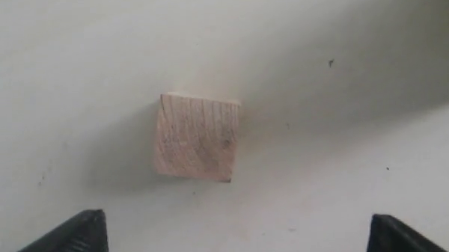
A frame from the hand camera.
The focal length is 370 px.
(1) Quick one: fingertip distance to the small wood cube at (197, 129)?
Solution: 2.8 in
